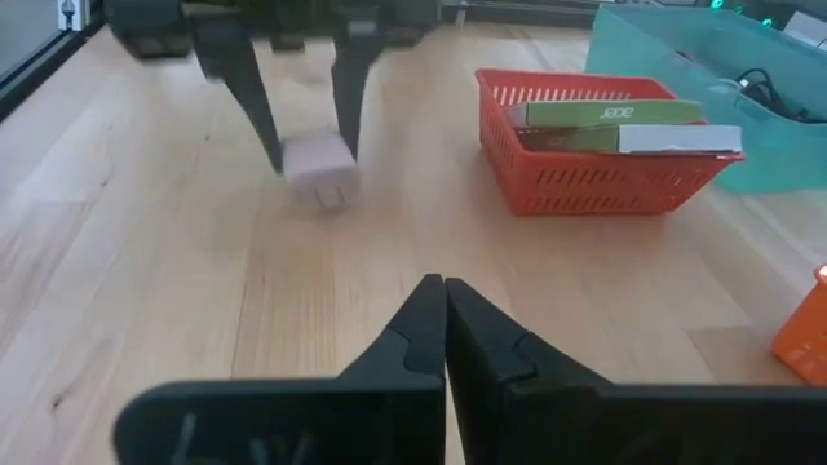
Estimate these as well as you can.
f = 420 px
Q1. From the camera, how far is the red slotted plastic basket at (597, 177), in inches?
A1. Approximately 10.0 inches.

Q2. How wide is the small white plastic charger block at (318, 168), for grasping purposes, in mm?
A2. Approximately 42 millimeters.

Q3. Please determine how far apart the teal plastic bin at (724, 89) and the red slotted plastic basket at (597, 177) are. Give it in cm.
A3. Approximately 16.4 centimeters.

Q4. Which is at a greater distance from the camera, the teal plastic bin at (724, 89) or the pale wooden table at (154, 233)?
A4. The teal plastic bin.

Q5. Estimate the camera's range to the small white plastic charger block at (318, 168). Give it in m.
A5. Approximately 0.246 meters.

